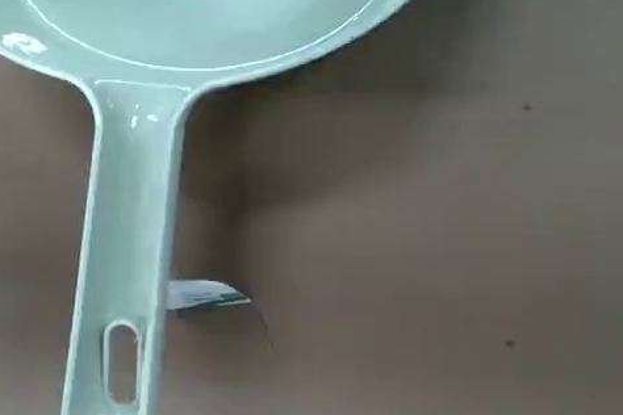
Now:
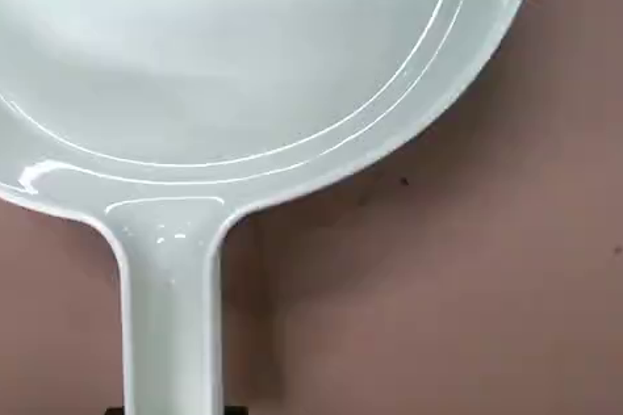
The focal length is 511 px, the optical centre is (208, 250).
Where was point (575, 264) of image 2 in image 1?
[489, 117]
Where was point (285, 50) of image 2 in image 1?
out of view
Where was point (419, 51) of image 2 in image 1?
out of view
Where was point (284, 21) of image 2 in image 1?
out of view
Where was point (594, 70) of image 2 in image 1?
out of view
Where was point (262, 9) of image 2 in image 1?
out of view
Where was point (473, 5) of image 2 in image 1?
out of view
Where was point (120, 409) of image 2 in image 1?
on the gripper
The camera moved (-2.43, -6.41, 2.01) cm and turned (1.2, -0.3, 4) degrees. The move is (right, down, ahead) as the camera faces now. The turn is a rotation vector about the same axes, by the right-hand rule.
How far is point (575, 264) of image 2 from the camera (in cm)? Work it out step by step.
In image 1: (489, 117)
Lens distortion: small
Corrected for the turn = (489, 117) rotated by (-1.2, 0.3, -4) degrees = (481, 109)
Shift in y = 109 − 264 = -155 px
Pixels from centre = 109 − 250 = -141 px
Depth = (focal length × move down − pixels from centre × move ahead) ÷ shift = (511 × (-6.41) − (-141) × 2.01) ÷ (-155) = (-3275.51 − (-283.41)) ÷ (-155) = -2992.1 ÷ (-155) = 19.3 cm
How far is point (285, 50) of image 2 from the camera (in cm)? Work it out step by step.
In image 1: out of view, so can't triangulate
Depth ≈ 20.3 cm
